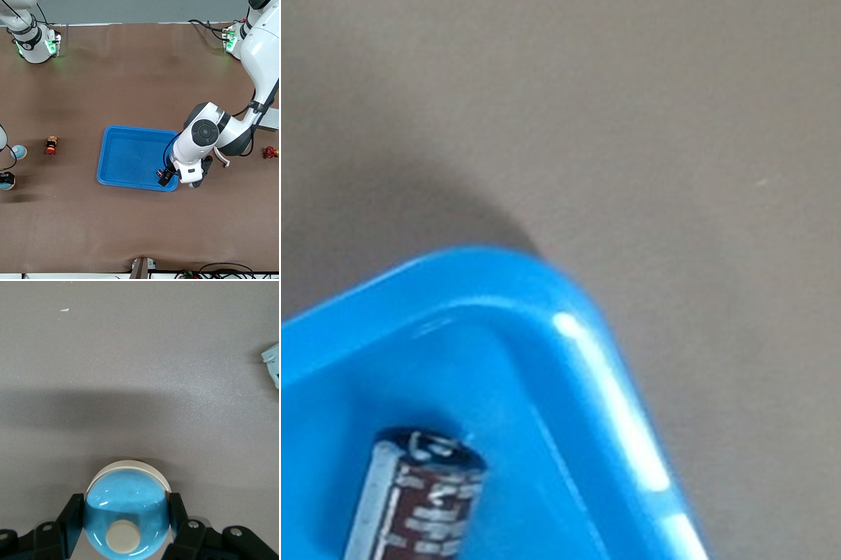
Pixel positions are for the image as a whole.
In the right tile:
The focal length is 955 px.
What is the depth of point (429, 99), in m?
0.237
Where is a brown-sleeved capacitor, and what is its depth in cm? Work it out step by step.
Pixel: (416, 529)
Edge pixels: (357, 515), (460, 544)
Size in the image = √((460 - 357)² + (544 - 515)²) = 107 px
Physical size ≈ 2.7 cm
Depth = focal length · physical size / size in the image = 955 · 2.7 / 107 = 24.1 cm
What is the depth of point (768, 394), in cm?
27.1
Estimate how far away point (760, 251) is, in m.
0.259
